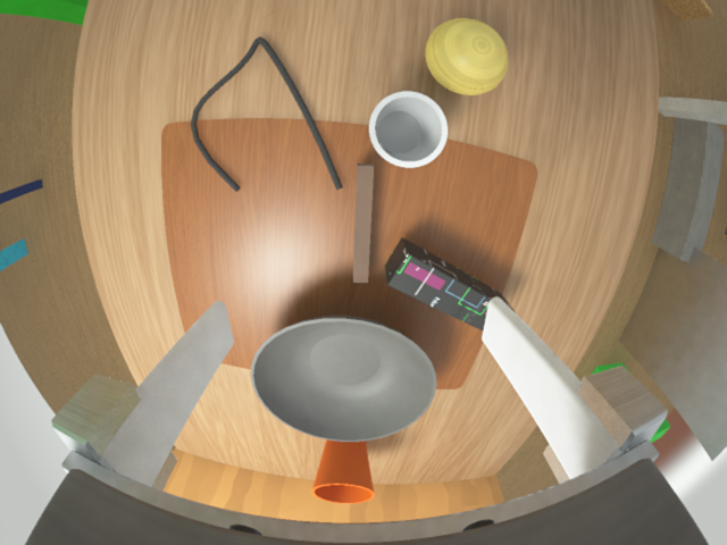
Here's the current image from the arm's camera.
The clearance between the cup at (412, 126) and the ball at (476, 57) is 22 millimetres.
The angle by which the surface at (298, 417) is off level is 61°.
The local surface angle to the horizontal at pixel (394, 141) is 0°.
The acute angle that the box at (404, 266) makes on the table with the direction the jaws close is 28°.
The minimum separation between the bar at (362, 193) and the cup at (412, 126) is 10 millimetres.
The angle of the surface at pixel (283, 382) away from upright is 43°.
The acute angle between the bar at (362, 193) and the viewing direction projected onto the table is 1°.
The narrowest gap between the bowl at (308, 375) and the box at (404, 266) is 30 millimetres.
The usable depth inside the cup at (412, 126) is 49 millimetres.
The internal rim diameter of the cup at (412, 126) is 41 millimetres.
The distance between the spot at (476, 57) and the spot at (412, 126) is 77 millimetres.
